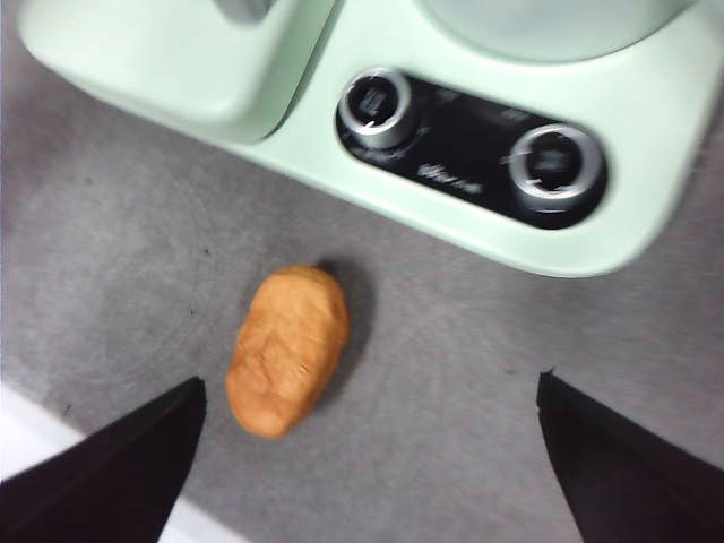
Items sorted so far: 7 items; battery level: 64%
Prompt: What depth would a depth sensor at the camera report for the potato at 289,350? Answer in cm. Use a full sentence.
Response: From the viewpoint of this photo, the potato at 289,350 is 26.4cm away.

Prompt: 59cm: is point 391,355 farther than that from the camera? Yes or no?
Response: No.

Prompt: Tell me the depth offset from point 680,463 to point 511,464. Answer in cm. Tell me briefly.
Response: Along the optical axis, point 511,464 lies beyond point 680,463 by 18.9cm.

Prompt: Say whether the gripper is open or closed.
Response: It is open.

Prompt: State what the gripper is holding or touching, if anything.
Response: The gripper isn't visibly holding or touching anything.

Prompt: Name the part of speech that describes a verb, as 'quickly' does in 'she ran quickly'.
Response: It is an adverb.

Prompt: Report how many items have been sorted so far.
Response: 7 items

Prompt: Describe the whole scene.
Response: A lumpy orange-brown object that looks like a potato or sweet potato lies on a dark grey surface. Above it is part of a pale green appliance with a black panel and two silver-rimmed knobs. Two dark gripper fingers show at the lower left and lower right edges.

